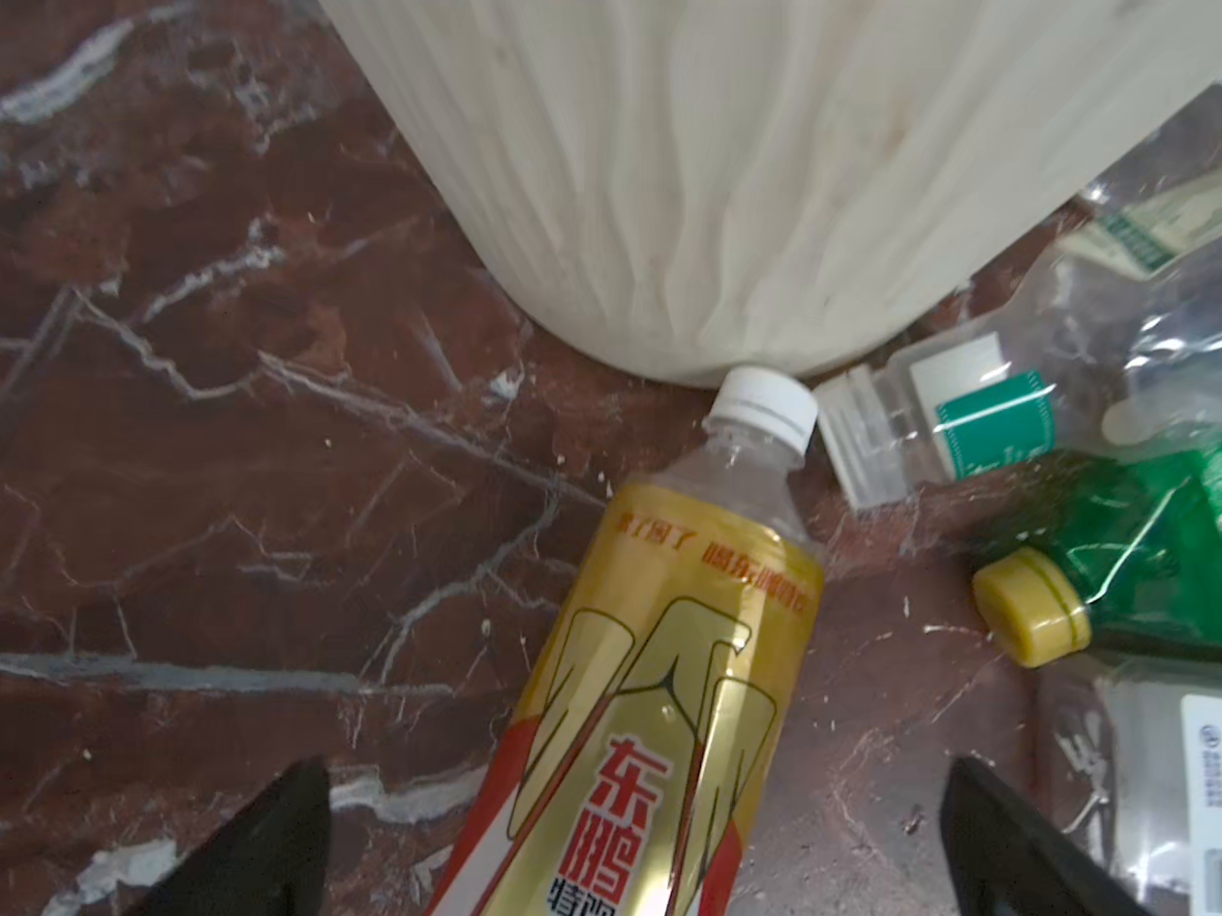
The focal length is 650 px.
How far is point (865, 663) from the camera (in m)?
0.214
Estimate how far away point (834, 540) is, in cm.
22.3
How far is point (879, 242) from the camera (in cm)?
12.6
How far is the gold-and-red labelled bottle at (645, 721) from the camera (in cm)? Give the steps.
True size ≈ 6.3 cm
Endpoints: (531, 671), (765, 775)
Size in pixels = sqrt((765 - 531)^2 + (775 - 671)^2) = 256 px
Depth = focal length * true size / size in pixels = 650 * 6.3 / 256 = 16.0 cm
